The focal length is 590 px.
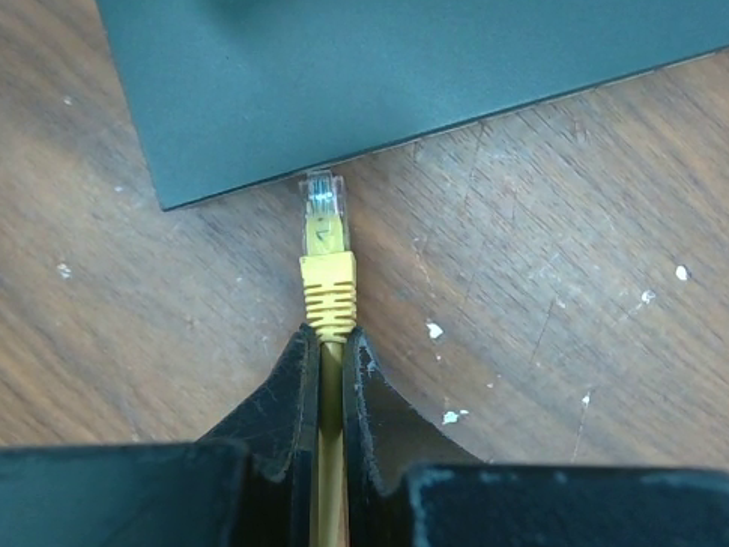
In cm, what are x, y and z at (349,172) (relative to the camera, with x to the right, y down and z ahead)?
(-0.4, -2.7, 15.9)

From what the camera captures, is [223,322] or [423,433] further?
[223,322]

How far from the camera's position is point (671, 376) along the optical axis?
0.545 ft

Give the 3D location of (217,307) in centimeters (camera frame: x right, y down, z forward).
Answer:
(-4.2, 1.0, 16.5)

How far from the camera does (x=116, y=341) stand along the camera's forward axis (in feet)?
0.547

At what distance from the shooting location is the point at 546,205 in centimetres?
16.0

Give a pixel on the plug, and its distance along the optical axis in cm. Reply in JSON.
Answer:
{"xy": [322, 211], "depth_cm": 14.4}

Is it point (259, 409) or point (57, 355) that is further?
point (57, 355)

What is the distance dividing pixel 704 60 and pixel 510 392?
100 millimetres

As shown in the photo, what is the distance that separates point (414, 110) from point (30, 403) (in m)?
0.139

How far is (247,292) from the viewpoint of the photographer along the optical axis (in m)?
0.164

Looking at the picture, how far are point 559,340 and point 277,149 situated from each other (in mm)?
92

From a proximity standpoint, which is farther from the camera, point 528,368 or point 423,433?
point 528,368

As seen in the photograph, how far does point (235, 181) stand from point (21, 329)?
0.278 feet

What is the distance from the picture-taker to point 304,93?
0.434 feet

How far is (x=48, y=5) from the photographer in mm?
154

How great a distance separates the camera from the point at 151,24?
0.130 metres

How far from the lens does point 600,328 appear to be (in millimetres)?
164
